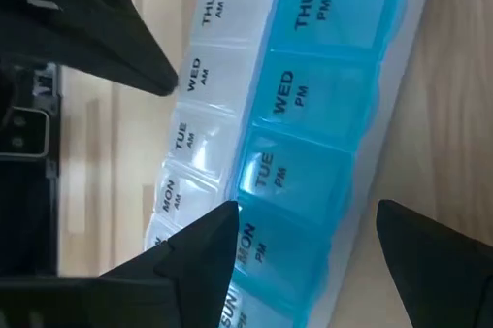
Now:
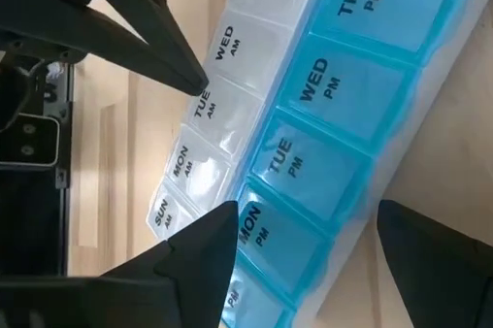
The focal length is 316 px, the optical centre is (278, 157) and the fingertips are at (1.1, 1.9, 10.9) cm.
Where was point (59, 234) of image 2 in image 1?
[50, 224]
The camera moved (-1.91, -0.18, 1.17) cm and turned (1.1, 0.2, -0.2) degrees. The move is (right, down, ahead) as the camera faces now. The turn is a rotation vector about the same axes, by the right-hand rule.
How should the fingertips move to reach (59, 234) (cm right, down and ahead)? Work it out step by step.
Match in image 1: (50, 224)
Lens distortion: small
With the camera's turn undone = (50, 224) rotated by (-1.1, -0.2, 0.2) degrees = (47, 230)
Shift in x = 47 - 59 = -12 px
Pixels from centre = 47 - 278 = -231 px
Depth = (focal length × move right - pixels from centre × move ahead) / shift = (316 × (-1.91) - (-231) × 1.17) / (-12) = (-603.56 - (-270.27)) / (-12) = -333.29 / (-12) = 27.8 cm
Right of the camera ≈ -19.6 cm
Down from the camera ≈ 6.9 cm
Offset = (right, down, depth) - fingertips = (-19.6, 6.9, 27.8) - (1.1, 1.9, 10.9) = (-20.7, 5.0, 16.9) cm
Would closing now pinch that exact spot? no
